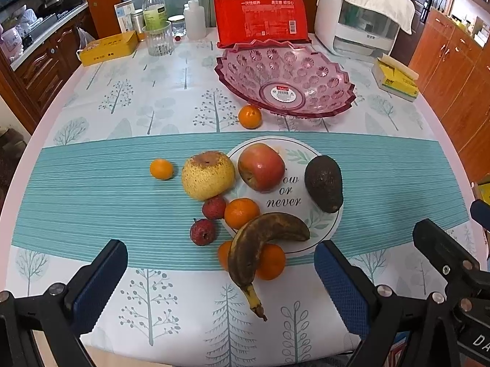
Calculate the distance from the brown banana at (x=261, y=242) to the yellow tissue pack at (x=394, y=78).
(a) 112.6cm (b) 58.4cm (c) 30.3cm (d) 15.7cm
(b)
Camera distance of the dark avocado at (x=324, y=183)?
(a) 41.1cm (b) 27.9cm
(b)
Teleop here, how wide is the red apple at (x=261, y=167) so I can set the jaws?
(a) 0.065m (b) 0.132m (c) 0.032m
(a)
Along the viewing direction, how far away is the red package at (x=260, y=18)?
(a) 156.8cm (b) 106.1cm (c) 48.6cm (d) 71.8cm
(c)
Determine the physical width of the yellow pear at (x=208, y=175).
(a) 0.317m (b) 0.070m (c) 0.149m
(b)
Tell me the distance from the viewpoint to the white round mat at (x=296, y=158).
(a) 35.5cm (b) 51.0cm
(a)
